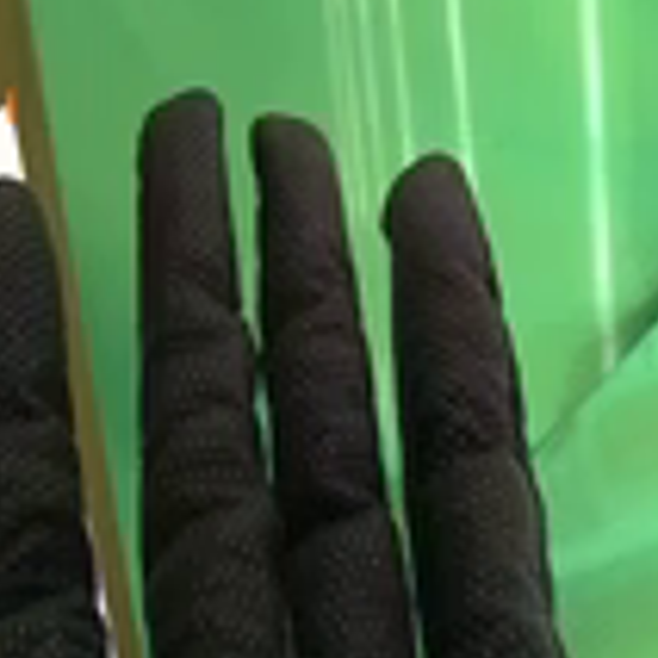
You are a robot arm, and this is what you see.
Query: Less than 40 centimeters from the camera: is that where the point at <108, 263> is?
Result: no
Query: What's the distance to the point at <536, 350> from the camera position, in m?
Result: 0.627 meters
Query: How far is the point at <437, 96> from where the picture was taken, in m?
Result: 0.567 meters
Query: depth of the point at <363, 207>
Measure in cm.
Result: 57.7 centimeters
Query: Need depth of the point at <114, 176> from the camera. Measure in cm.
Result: 54.8 centimeters
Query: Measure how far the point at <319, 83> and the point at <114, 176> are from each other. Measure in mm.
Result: 166 millimeters
